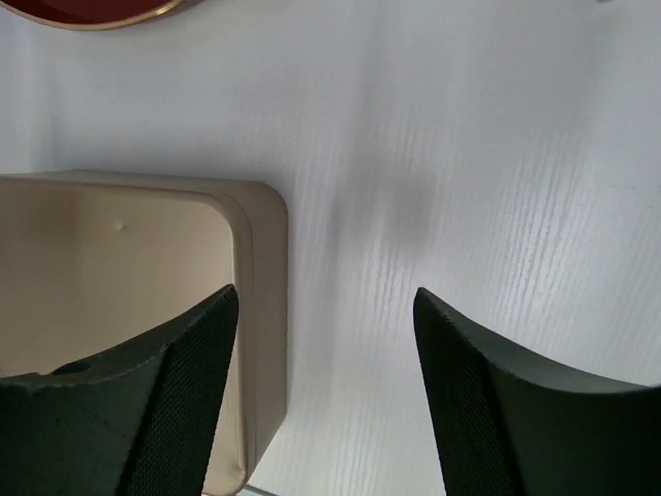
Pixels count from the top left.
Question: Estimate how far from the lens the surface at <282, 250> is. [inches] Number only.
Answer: 9.7

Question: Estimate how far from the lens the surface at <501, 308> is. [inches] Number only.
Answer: 9.1

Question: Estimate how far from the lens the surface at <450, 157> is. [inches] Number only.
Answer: 8.6

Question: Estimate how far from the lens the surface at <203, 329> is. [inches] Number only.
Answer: 4.3

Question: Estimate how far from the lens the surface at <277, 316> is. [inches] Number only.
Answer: 9.9

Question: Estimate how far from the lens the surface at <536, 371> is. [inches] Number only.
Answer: 3.0

